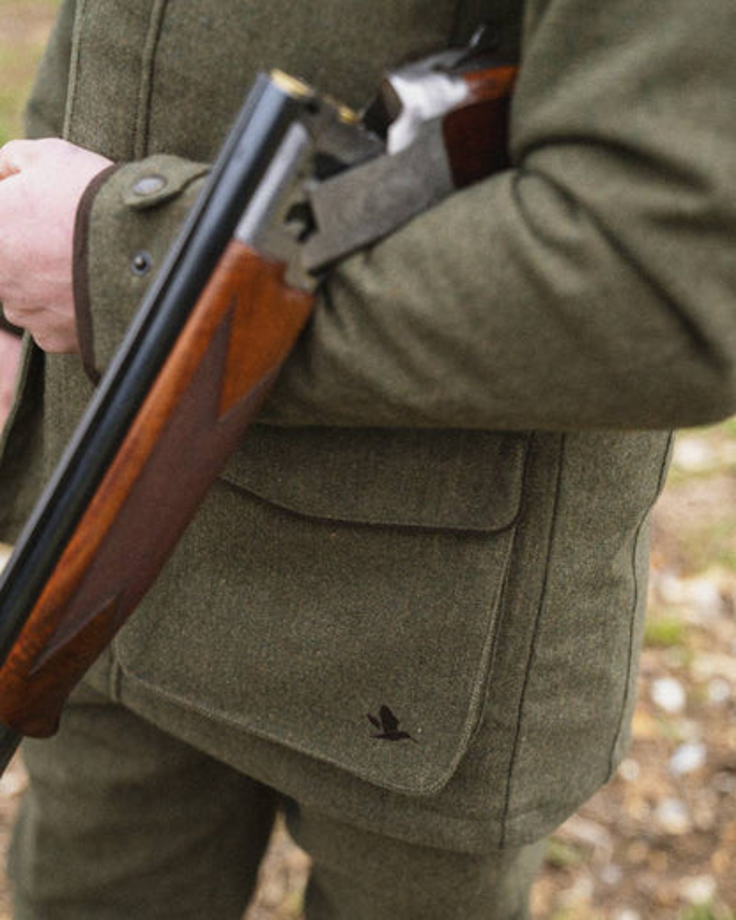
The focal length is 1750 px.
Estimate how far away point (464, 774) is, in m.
1.027
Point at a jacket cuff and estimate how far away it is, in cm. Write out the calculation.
Position in the image: (124, 245)
Opposite edges: (85, 370), (161, 154)
Size in pixels = √((161 - 85)² + (370 - 154)²) = 229 px
True size ≈ 12.1 cm
Distance from the camera = focal length × true size / size in pixels = 1750 × 12.1 / 229 = 92.5 cm
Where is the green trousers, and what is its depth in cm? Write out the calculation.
Position in the image: (211, 837)
Opposite edges: (25, 805), (524, 896)
Size in pixels = √((524 - 25)² + (896 - 805)²) = 507 px
True size ≈ 35.6 cm
Distance from the camera = focal length × true size / size in pixels = 1750 × 35.6 / 507 = 122.9 cm
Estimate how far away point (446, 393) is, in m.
0.869
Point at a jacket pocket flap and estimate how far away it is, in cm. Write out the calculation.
Position in the image: (386, 475)
Opposite edges: (227, 467), (521, 485)
Size in pixels = √((521 - 227)² + (485 - 467)²) = 295 px
True size ≈ 16.2 cm
Distance from the camera = focal length × true size / size in pixels = 1750 × 16.2 / 295 = 96.1 cm
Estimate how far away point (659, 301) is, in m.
0.820
